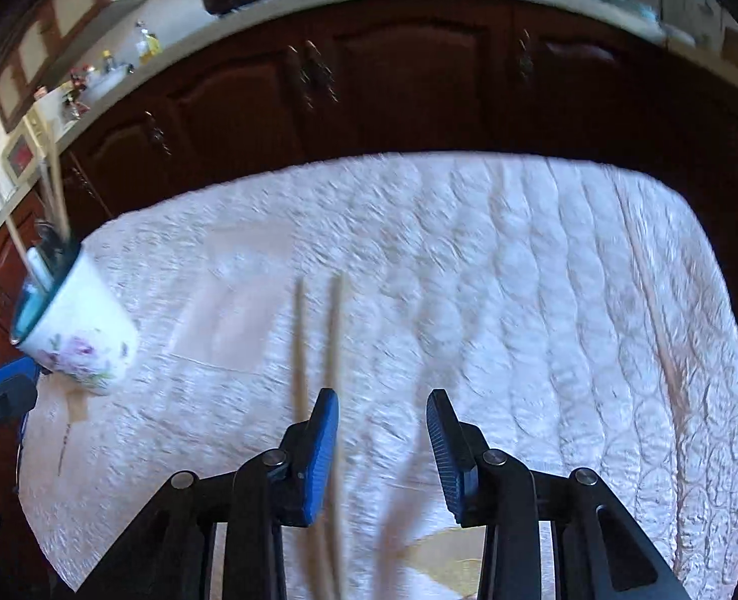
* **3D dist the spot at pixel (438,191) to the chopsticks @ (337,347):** 139 millimetres
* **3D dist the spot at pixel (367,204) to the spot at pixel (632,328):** 222 millimetres
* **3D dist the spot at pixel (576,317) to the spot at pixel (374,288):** 147 millimetres
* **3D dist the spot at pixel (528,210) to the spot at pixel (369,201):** 125 millimetres
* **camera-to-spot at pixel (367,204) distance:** 239 millimetres
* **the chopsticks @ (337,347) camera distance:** 203 millimetres
